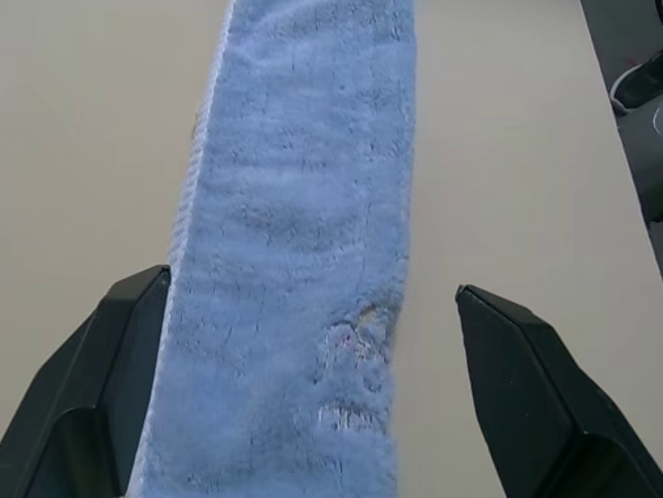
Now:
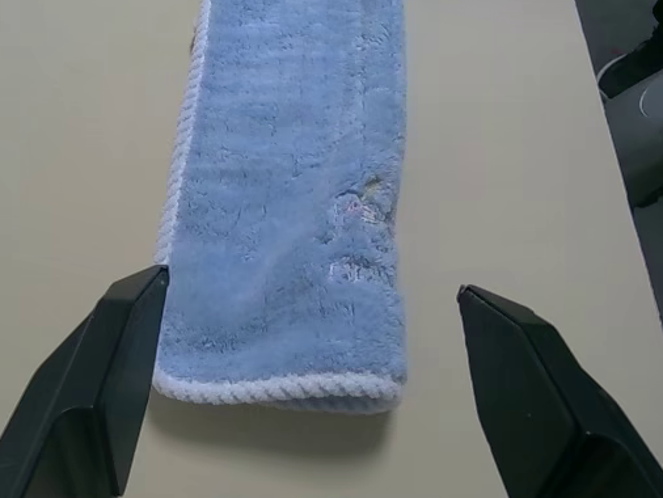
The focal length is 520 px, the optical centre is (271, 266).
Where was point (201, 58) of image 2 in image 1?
[199, 153]
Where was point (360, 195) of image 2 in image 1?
[354, 326]
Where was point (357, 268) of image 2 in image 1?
[347, 413]
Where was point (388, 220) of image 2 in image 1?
[384, 347]
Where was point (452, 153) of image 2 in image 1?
[455, 269]
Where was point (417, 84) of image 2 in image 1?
[422, 187]
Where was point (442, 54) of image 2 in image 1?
[449, 154]
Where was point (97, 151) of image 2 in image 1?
[91, 247]
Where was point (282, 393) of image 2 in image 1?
out of view
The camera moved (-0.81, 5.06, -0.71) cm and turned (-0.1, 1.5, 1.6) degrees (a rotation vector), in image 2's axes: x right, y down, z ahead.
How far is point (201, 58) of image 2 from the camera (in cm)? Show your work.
Same point in image 1: (199, 153)
Lens distortion: small
Corrected for the turn = (199, 153) rotated by (0.1, -1.5, -1.6) degrees = (182, 154)
Parallax in y = 154 - 58 = 96 px
Pixels from centre = 154 - 266 = -112 px
Depth = (focal length × move down - pixels from centre × move ahead) / parallax = (520 × 5.06 - (-112) × (-0.71)) / 96 = (2631.2 - 79.52) / 96 = 2551.68 / 96 = 26.6 cm
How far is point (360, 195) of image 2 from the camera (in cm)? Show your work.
Same point in image 1: (354, 326)
Lens distortion: small
Corrected for the turn = (354, 326) rotated by (0.1, -1.5, -1.6) degrees = (342, 323)
Parallax in y = 323 - 195 = 128 px
Pixels from centre = 323 - 266 = 57 px
Depth = (focal length × move down - pixels from centre × move ahead) / parallax = (520 × 5.06 - 57 × (-0.71)) / 128 = (2631.2 - (-40.47)) / 128 = 2671.67 / 128 = 20.9 cm
